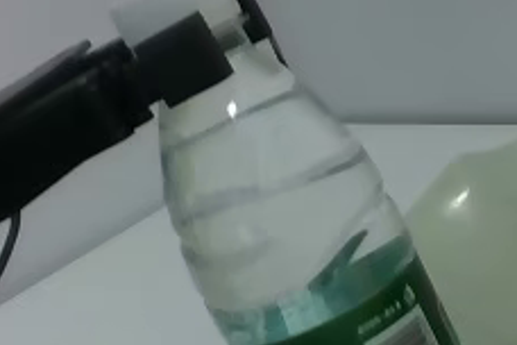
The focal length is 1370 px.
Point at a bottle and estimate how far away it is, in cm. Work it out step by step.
Position in the image: (311, 282)
Endpoints: (218, 324), (407, 230)
Apparent span = sqrt((407 - 218)^2 + (324 - 230)^2) = 211 px
Actual span: about 5.6 cm
Depth = focal length * actual span / apparent span = 1370 * 5.6 / 211 = 36.4 cm
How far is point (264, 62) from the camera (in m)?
0.343
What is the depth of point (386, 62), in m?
0.888
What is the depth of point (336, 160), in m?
0.347
